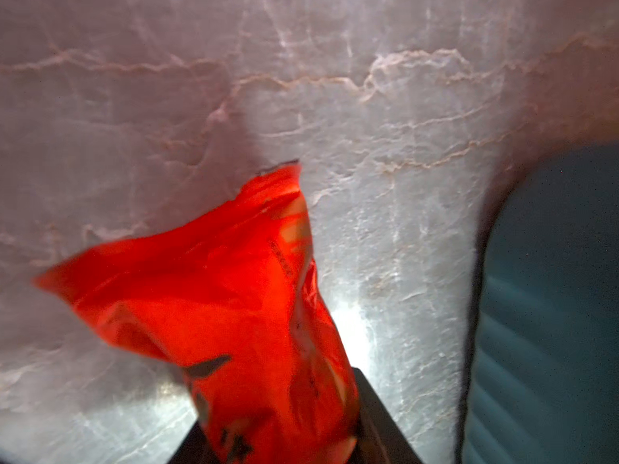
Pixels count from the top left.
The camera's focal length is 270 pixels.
How far off is the point at (2, 52) from whoever took this picture?
Estimated at 5.7 cm.
Please determine how far apart the point at (42, 185) and the point at (2, 52) are.
Around 2.9 cm.
Tell me how far into the scene the point at (151, 68) sits, measured from the camera.
About 6.7 cm.
